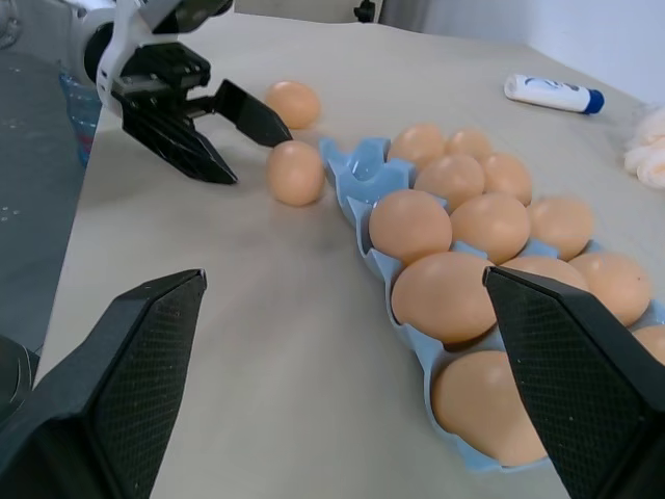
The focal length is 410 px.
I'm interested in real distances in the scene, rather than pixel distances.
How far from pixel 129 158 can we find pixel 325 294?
0.594ft

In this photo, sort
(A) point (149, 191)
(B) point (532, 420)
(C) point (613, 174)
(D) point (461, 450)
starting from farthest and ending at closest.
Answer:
(C) point (613, 174)
(A) point (149, 191)
(D) point (461, 450)
(B) point (532, 420)

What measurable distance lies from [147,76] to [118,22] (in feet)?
0.107

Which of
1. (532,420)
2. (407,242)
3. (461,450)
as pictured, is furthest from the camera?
(407,242)

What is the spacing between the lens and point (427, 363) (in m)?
0.159

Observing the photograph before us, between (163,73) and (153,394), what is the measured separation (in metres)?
0.248

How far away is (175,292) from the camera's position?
8.2cm

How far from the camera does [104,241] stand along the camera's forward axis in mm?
227

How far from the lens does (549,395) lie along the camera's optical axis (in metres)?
0.077

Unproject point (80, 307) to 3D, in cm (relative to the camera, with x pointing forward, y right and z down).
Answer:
(19.1, -11.6, 2.9)

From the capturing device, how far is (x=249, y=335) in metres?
0.192

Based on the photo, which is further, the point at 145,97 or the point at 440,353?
the point at 145,97

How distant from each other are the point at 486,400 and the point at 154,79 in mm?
266

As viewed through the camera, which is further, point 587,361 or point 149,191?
point 149,191

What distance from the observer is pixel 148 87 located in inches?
10.43

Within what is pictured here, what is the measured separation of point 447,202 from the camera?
9.86 inches

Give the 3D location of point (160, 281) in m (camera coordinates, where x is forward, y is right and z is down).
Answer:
(0.087, -0.035, 0.007)

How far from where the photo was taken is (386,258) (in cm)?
20.0

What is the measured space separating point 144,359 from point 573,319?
73 mm

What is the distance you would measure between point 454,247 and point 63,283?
19.8cm

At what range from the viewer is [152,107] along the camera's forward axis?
0.270 metres

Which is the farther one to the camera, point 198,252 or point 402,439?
point 198,252

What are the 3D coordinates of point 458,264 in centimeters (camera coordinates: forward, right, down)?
(17.9, 5.7, 0.8)
